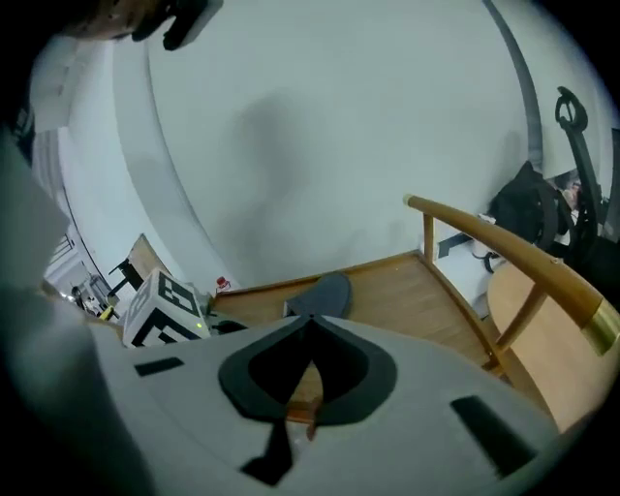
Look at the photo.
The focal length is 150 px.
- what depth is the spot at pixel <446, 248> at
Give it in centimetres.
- about 51.4 cm
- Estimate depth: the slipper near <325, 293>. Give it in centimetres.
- about 29.7 cm
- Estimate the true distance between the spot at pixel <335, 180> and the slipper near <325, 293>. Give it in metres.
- about 0.323 m
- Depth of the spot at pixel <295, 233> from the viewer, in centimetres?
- about 49.9 cm
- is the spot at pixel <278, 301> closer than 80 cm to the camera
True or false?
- true
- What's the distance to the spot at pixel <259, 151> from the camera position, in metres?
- about 0.385 m
